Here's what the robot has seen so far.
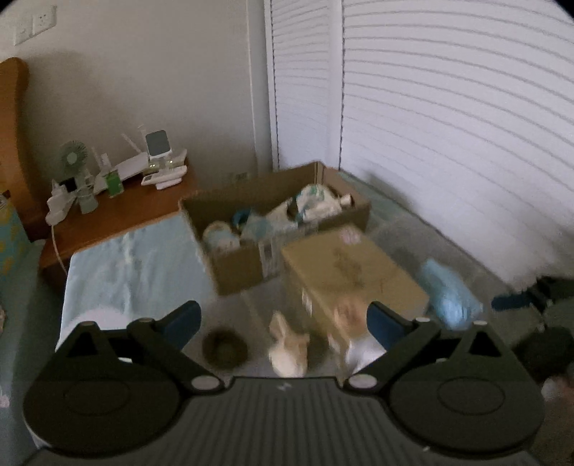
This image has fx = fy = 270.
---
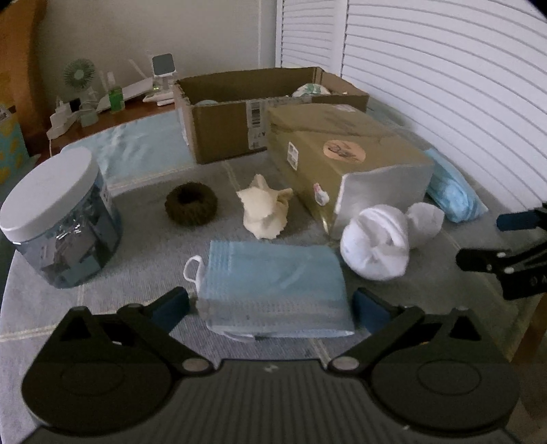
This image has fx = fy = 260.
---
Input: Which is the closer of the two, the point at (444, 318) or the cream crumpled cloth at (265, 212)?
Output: the point at (444, 318)
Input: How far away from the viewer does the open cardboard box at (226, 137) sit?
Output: around 247 millimeters
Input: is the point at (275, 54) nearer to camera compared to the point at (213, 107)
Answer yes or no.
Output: no
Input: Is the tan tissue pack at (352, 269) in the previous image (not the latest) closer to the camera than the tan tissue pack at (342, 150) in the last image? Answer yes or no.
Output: no
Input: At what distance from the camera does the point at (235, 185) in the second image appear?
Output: around 235 millimeters
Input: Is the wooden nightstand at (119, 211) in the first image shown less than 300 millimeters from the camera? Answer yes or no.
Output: no
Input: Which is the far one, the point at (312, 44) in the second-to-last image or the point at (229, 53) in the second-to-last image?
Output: the point at (229, 53) in the second-to-last image
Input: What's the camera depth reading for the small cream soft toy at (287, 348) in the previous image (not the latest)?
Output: around 214 millimeters
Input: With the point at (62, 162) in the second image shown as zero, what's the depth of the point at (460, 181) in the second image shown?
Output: around 45 millimeters
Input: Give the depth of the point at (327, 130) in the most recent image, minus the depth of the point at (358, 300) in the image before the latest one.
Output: -33 millimeters
